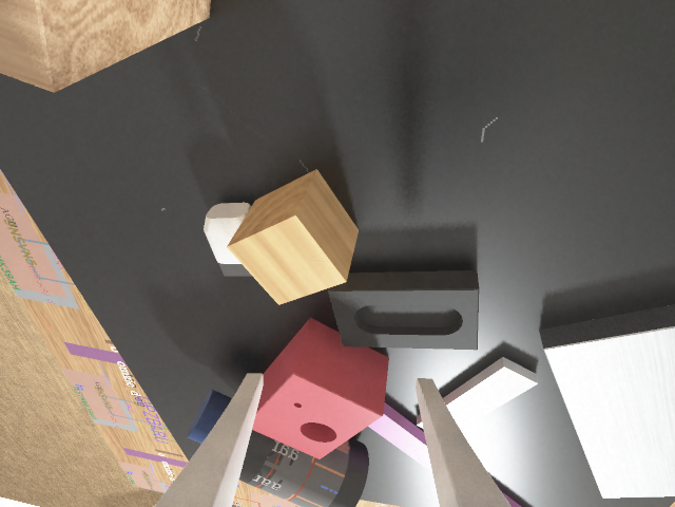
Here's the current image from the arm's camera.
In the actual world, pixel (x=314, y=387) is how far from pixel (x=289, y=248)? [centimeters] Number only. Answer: 8
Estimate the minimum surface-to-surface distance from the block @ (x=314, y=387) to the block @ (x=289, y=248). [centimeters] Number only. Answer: 4
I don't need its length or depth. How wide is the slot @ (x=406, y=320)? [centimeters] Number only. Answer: 2
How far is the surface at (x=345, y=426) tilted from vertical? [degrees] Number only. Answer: 90
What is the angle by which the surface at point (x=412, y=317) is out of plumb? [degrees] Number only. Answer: 90
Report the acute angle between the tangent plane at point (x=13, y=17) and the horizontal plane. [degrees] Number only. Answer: 0
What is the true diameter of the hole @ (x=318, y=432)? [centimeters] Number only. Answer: 2
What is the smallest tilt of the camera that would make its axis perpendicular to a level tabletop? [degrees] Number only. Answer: 41
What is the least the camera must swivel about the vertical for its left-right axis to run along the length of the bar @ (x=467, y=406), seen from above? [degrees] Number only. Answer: 63
